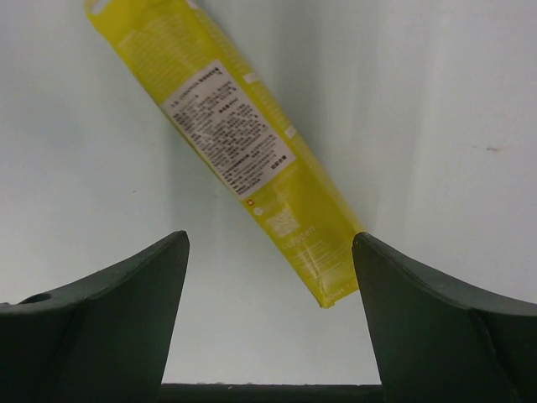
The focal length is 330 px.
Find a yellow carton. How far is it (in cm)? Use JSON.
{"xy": [178, 54], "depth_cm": 13.3}
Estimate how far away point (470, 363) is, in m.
0.062
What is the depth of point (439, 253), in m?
0.195
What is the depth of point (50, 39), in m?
0.166
